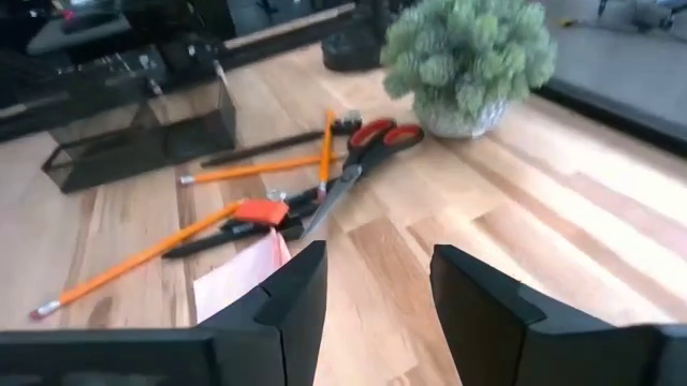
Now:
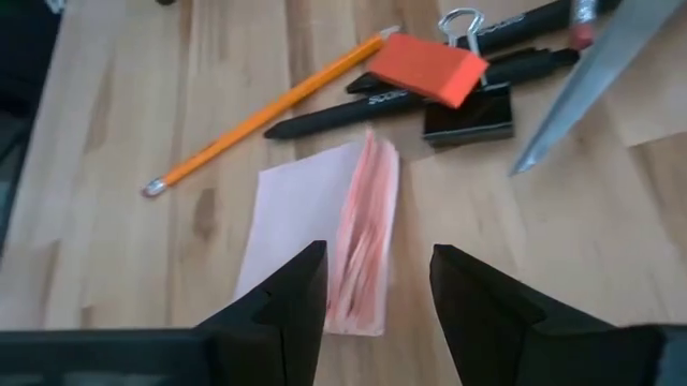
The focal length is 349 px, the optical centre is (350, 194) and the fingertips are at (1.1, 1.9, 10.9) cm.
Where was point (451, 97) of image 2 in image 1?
[275, 220]
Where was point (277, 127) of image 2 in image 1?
[172, 250]
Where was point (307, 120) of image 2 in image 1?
[195, 244]
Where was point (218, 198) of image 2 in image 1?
[114, 303]
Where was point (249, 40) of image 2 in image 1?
[148, 209]
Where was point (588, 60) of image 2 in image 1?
[329, 195]
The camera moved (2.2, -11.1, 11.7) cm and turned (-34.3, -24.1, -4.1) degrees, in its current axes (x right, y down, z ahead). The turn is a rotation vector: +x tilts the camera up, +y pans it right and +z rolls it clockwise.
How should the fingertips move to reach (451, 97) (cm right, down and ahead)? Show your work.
In image 1: (275, 220)
Lens distortion: small
Corrected for the turn = (275, 220) rotated by (34.3, 24.1, 4.1) degrees = (436, -12)
Parallax in y = -12 − 97 = -109 px
Pixels from centre = -12 − 194 = -206 px
Depth = (focal length × move down − pixels from centre × move ahead) ÷ parallax = (349 × (-11.1) − (-206) × 11.7) ÷ (-109) = (-3873.9 − (-2410.2)) ÷ (-109) = -1463.7 ÷ (-109) = 13.4 cm
Right of the camera = (x − centre x) × depth ÷ focal length = (451 − 350) × 13.4 ÷ 349 = 3.9 cm
Down from the camera = (y − centre y) × depth ÷ focal length = (97 − 194) × 13.4 ÷ 349 = -3.7 cm
From the fingertips = (right, down, depth) − fingertips = (3.9, -3.7, 13.4) − (1.1, 1.9, 10.9) = (2.8, -5.6, 2.5) cm
If I closed now, would that point be between the fingertips? no
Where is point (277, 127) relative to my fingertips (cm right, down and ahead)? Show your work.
In image 1: (172, 250)
Lens distortion: small
Corrected for the turn = (172, 250) rotated by (34.3, 24.1, 4.1) degrees = (332, 25)
Parallax in y = 25 − 127 = -102 px
Pixels from centre = 25 − 194 = -169 px
Depth = (focal length × move down − pixels from centre × move ahead) ÷ parallax = (349 × (-11.1) − (-169) × 11.7) ÷ (-102) = (-3873.9 − (-1977.3)) ÷ (-102) = -1896.6 ÷ (-102) = 18.6 cm
Right of the camera = (x − centre x) × depth ÷ focal length = (277 − 350) × 18.6 ÷ 349 = -3.9 cm
Down from the camera = (y − centre y) × depth ÷ focal length = (127 − 194) × 18.6 ÷ 349 = -3.6 cm
From the fingertips = (right, down, depth) − fingertips = (-3.9, -3.6, 18.6) − (1.1, 1.9, 10.9) = (-5.0, -5.5, 7.7) cm
If I closed now, would that point be between the fingertips? no
